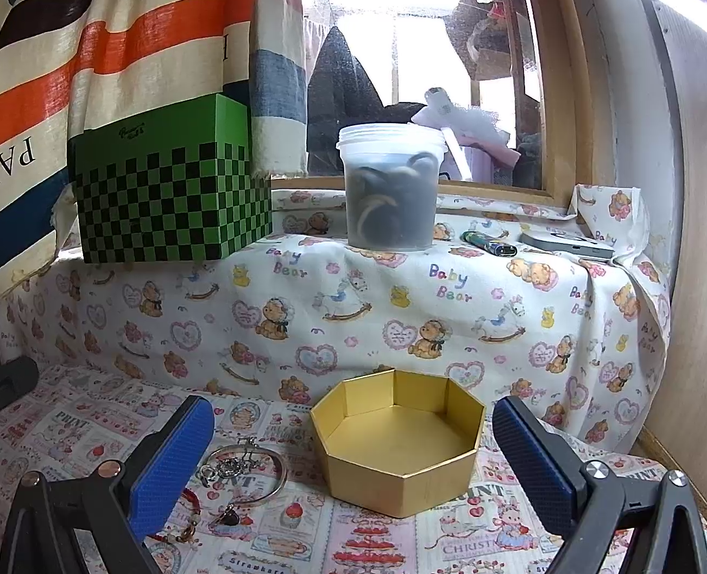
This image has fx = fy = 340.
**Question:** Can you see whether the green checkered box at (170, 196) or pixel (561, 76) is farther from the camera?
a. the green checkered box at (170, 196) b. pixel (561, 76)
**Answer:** b

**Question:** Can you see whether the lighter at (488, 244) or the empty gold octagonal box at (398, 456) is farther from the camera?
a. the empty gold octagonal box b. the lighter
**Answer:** b

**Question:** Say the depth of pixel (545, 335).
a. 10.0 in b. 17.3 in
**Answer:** a

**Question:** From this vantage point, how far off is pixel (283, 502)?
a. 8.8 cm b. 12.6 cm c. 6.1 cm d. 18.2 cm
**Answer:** d

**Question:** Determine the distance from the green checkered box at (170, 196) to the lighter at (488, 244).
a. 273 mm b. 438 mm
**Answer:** a

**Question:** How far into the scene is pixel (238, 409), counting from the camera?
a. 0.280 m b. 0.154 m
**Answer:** a

